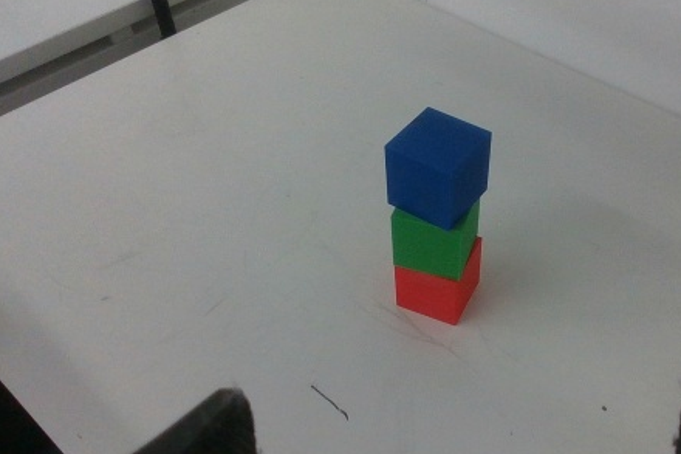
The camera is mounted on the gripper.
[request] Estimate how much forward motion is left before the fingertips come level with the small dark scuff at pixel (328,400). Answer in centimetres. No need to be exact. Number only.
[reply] 31
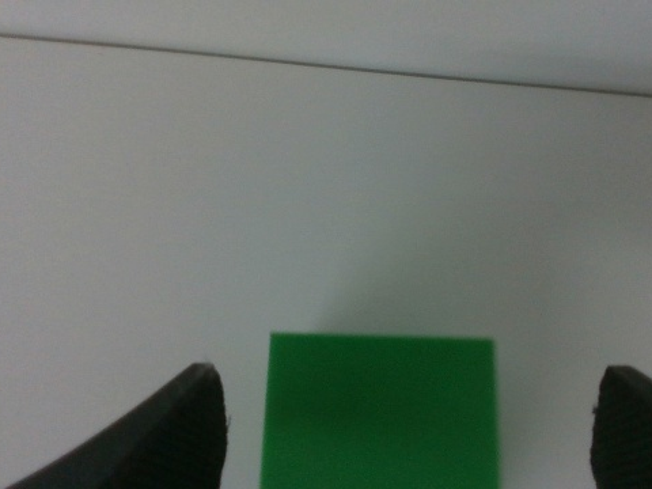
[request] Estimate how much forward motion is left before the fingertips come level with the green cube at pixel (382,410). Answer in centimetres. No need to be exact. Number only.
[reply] 3
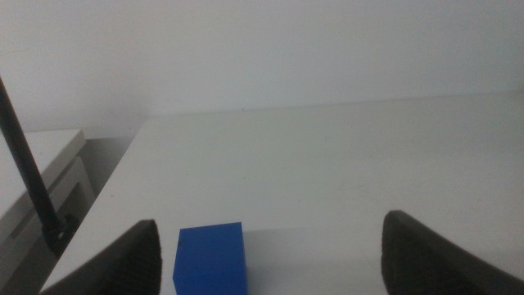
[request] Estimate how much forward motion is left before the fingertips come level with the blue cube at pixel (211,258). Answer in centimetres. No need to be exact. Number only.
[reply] 13
